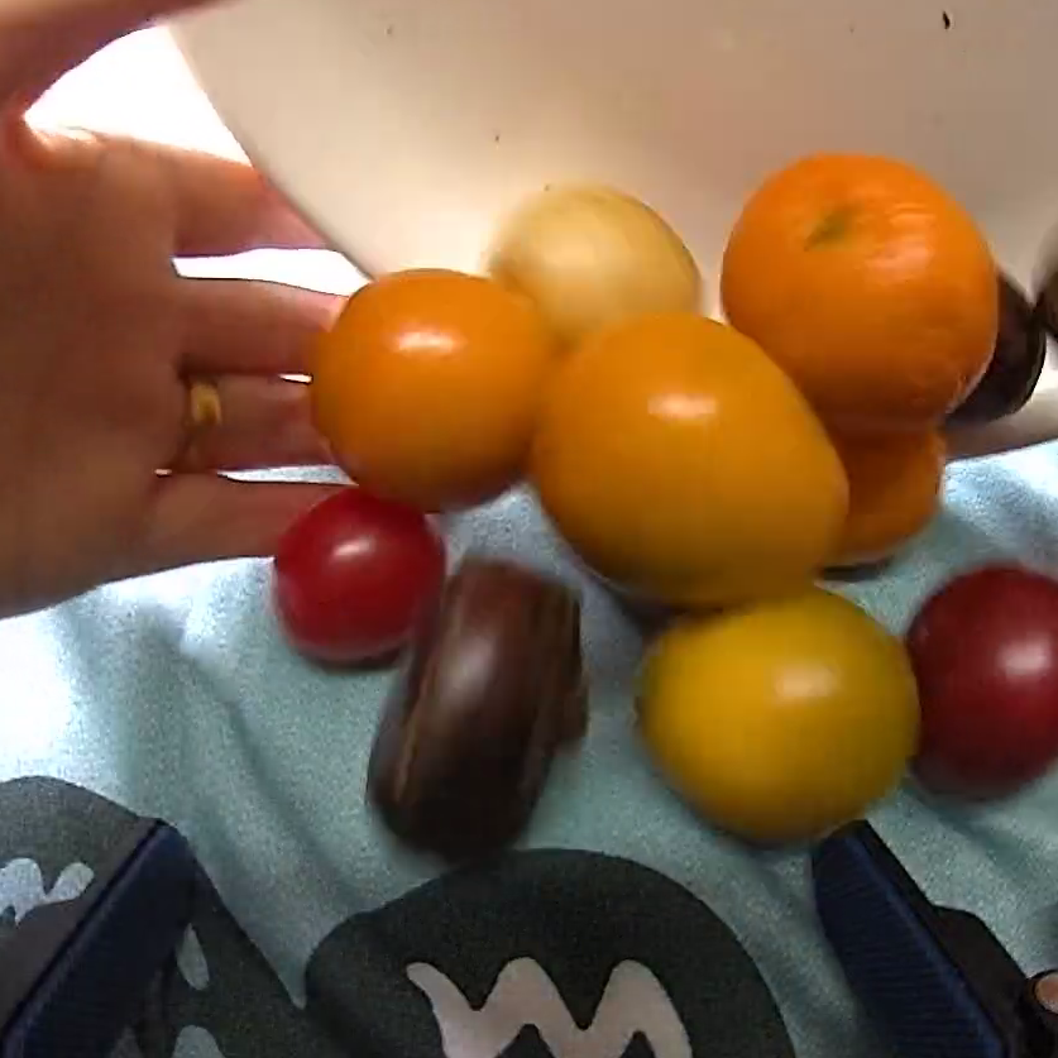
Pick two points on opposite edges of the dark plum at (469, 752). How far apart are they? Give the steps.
True size ≈ 3.9 cm
Opposite edges: (427, 854), (543, 575)
Size in pixels = √((543 − 427)² + (854 − 575)²) = 302 px
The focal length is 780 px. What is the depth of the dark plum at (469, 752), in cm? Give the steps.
Distance from the camera = focal length × true size ÷ size in pixels = 780 × 3.9 ÷ 302 = 10.1 cm
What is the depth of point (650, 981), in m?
0.10
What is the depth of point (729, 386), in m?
0.09
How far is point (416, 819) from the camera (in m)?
0.09
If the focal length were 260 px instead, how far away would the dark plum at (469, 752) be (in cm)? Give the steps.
Distance from the camera = focal length × true size ÷ size in pixels = 260 × 3.9 ÷ 302 = 3.4 cm
